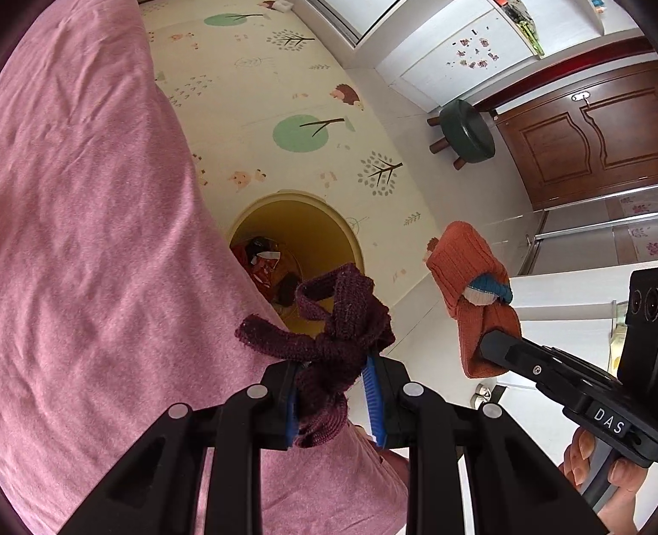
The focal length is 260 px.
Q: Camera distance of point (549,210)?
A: About 168.9 cm.
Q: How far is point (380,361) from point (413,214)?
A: About 99.6 cm.
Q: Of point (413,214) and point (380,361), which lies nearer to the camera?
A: Point (380,361).
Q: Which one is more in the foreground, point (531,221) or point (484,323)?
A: Point (484,323).
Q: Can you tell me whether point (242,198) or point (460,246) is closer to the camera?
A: Point (460,246).
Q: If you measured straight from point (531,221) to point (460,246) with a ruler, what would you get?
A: About 229.9 cm.
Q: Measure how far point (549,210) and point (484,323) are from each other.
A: About 248.3 cm.
